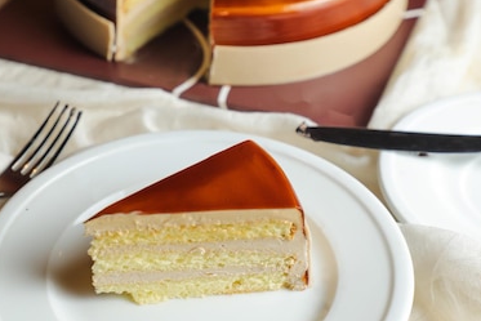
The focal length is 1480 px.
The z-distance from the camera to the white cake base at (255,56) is 91.9cm.
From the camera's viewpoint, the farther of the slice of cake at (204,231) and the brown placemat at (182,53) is the brown placemat.
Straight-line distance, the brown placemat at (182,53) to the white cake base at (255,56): 6.3cm.
